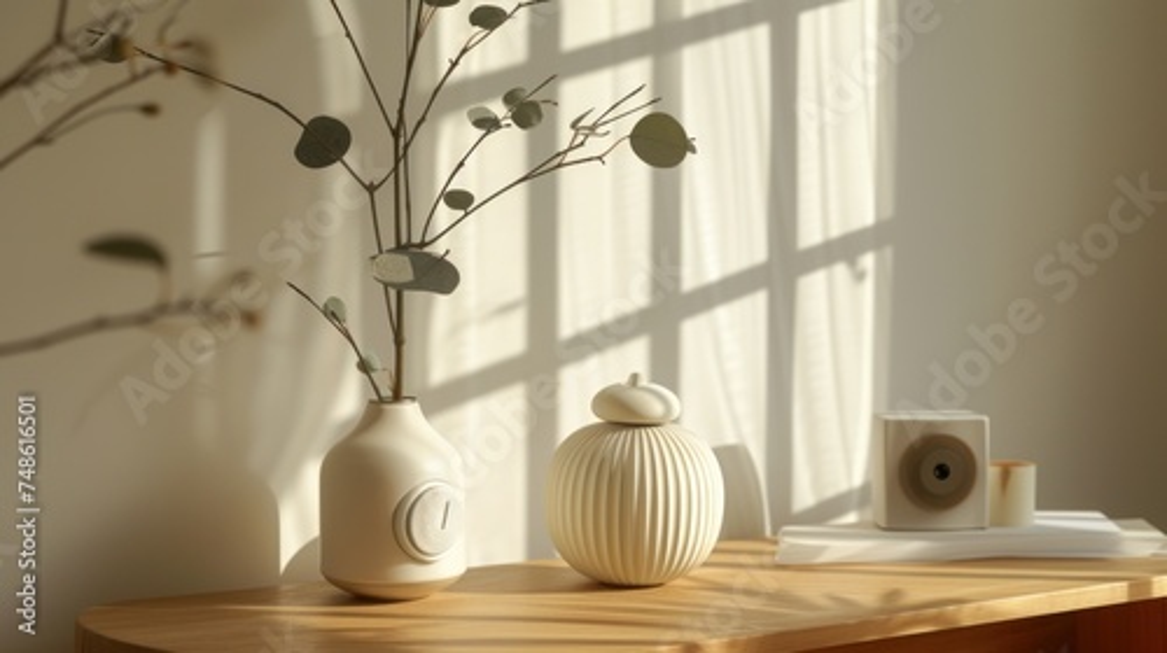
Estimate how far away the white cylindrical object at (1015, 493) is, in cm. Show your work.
Opposite edges: (1012, 460), (1012, 527)
True size ≈ 10.6 cm
Size in the image = 527 - 460 = 67 px
Focal length ≈ 1650 px
Distance = focal length · true size / size in the image = 1650 · 10.6 / 67 = 261.0 cm
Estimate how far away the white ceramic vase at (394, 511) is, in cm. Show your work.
Opposite edges: (392, 401), (392, 600)
True size ≈ 25.9 cm
Size in the image = 600 - 401 = 199 px
Distance = focal length · true size / size in the image = 1650 · 25.9 / 199 = 214.7 cm
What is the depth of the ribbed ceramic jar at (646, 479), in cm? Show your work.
Opposite edges: (634, 372), (634, 586)
True size ≈ 29.6 cm
Size in the image = 586 - 372 = 214 px
Distance = focal length · true size / size in the image = 1650 · 29.6 / 214 = 228.2 cm
